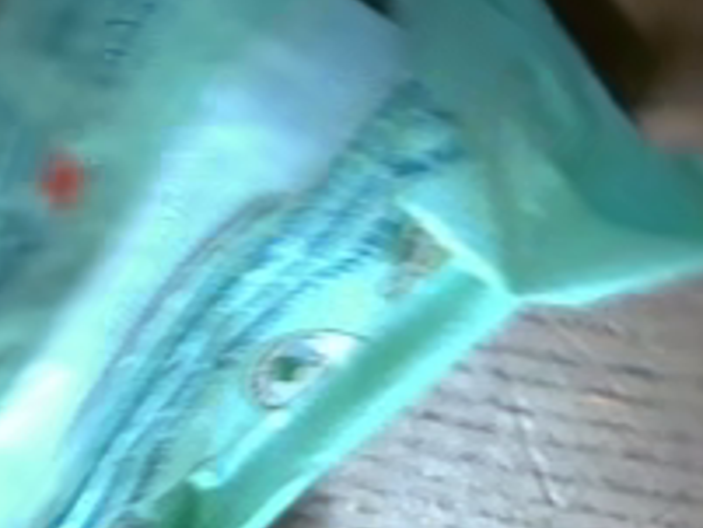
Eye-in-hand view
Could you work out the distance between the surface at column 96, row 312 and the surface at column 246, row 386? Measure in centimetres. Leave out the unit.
1.6
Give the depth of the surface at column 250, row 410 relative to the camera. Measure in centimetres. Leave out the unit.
11.1
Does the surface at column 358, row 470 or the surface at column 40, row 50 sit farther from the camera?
surface at column 358, row 470
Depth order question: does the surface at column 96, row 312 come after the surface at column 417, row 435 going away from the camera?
nope
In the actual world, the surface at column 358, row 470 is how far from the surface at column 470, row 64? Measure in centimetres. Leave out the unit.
6.3
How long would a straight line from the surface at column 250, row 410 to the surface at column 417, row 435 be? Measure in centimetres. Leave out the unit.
4.0
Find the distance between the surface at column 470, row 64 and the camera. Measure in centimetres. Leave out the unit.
10.5
